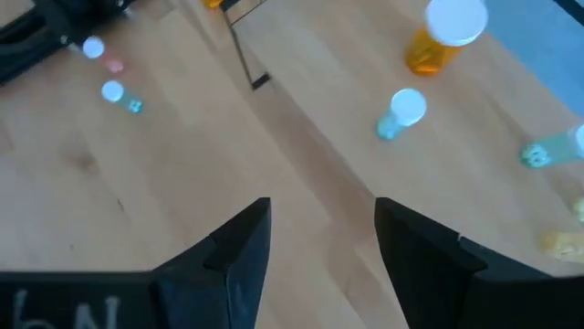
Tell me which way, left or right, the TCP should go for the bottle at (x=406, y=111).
right
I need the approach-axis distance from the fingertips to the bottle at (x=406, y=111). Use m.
0.121 m
